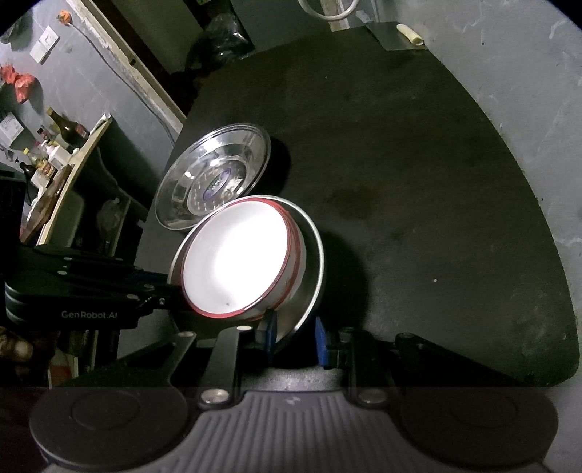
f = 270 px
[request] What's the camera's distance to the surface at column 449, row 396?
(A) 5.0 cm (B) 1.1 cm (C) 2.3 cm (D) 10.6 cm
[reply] (A) 5.0 cm
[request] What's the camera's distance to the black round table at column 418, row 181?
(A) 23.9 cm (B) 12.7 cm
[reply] (A) 23.9 cm
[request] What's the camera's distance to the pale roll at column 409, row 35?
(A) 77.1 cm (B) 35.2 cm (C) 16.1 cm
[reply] (B) 35.2 cm
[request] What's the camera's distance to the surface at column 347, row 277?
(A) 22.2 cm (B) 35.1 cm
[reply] (A) 22.2 cm
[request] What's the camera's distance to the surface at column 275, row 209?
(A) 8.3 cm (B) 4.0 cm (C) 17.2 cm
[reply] (C) 17.2 cm
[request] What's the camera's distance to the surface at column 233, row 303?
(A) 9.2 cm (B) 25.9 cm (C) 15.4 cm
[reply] (C) 15.4 cm
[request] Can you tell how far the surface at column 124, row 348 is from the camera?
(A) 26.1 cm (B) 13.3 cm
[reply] (A) 26.1 cm
